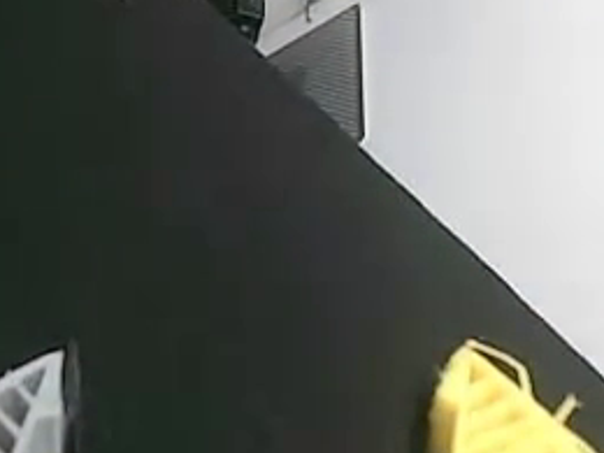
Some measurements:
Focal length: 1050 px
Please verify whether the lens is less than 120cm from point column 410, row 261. Yes.
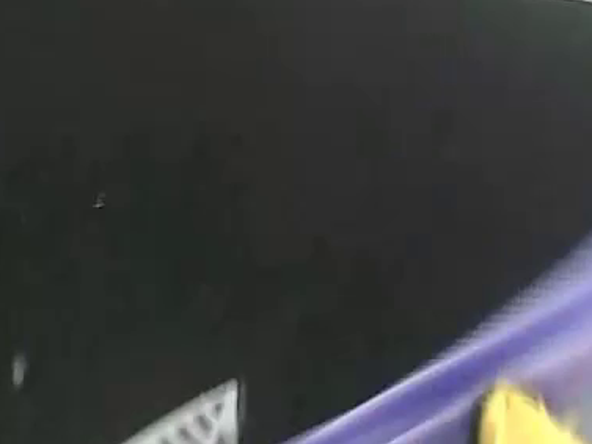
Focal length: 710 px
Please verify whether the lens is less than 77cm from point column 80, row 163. Yes.
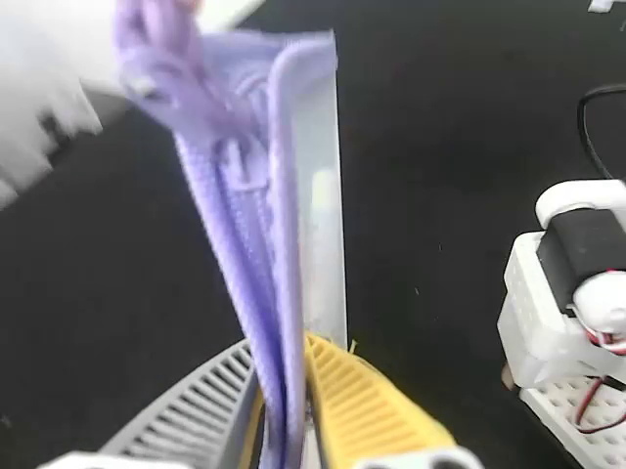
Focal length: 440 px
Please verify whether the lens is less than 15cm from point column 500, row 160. No.
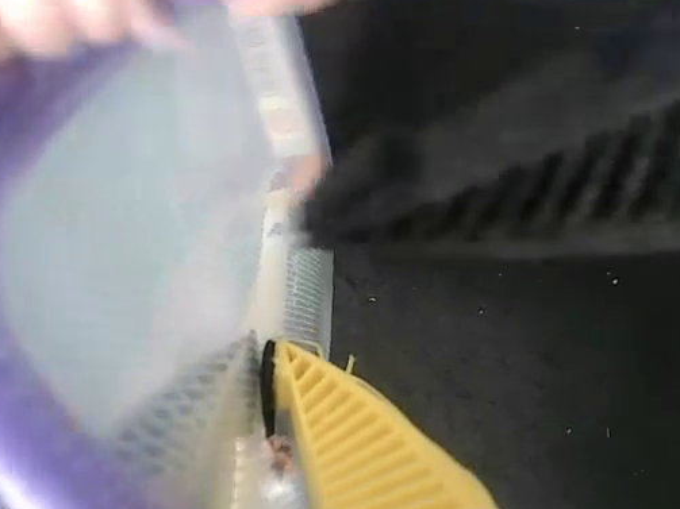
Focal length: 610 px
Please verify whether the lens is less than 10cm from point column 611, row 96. Yes.
